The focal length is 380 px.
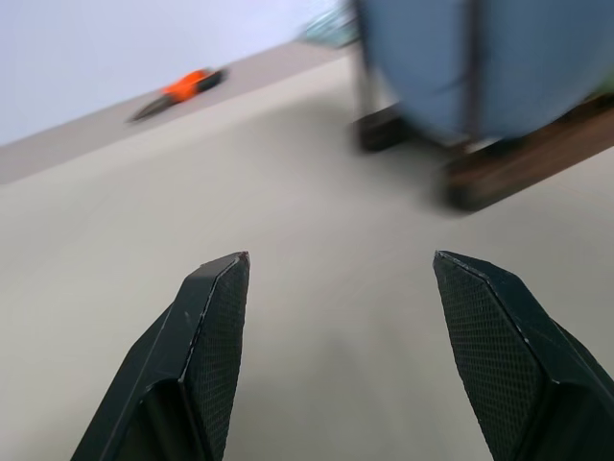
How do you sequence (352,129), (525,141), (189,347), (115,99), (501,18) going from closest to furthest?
(189,347) < (501,18) < (525,141) < (352,129) < (115,99)

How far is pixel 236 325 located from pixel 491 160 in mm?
159

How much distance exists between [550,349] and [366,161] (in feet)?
0.66

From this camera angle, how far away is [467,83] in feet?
0.54

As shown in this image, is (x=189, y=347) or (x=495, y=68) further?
(x=495, y=68)

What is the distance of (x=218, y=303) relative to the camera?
7.5 cm

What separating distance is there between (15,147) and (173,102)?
8.66 inches

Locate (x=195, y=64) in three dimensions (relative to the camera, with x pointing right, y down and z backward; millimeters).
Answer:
(-166, -249, -560)

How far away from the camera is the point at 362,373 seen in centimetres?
10.6

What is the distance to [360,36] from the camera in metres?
0.22

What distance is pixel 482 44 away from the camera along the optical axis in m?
0.15

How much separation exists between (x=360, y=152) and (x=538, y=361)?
0.712 feet

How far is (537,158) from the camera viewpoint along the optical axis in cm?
18.8

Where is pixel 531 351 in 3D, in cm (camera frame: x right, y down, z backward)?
(3.7, 2.0, -6.1)

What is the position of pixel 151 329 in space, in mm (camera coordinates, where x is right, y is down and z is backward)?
(-28, 17, -67)

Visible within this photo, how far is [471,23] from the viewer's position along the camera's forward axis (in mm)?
146

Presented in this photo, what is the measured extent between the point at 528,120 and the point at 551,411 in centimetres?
15.4

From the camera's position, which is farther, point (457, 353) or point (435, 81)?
point (435, 81)

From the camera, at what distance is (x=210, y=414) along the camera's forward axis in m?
0.07

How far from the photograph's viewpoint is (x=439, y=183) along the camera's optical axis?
0.21 metres

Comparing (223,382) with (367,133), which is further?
(367,133)

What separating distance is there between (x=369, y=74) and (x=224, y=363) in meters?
0.21

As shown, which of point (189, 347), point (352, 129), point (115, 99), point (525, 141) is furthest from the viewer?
point (115, 99)
